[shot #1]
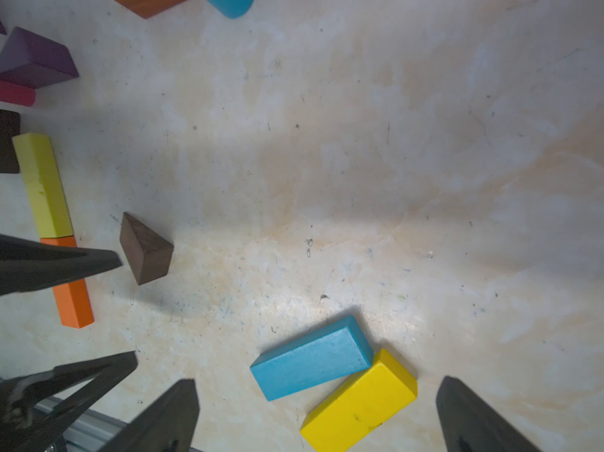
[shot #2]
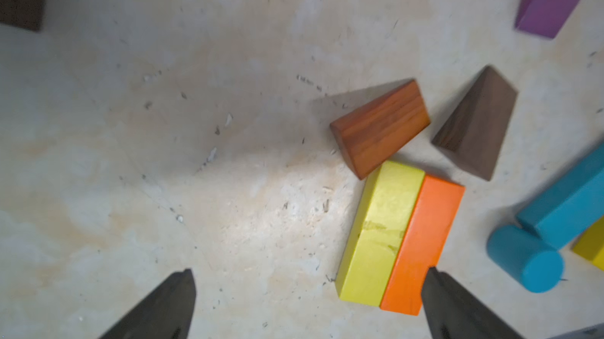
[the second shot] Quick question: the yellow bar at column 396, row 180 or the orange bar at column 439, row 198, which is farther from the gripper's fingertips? The orange bar
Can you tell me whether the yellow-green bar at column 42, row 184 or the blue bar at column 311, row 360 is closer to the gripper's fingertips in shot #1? The blue bar
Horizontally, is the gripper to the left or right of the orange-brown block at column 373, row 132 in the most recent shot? Left
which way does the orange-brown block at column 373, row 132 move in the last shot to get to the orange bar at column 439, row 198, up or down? Down
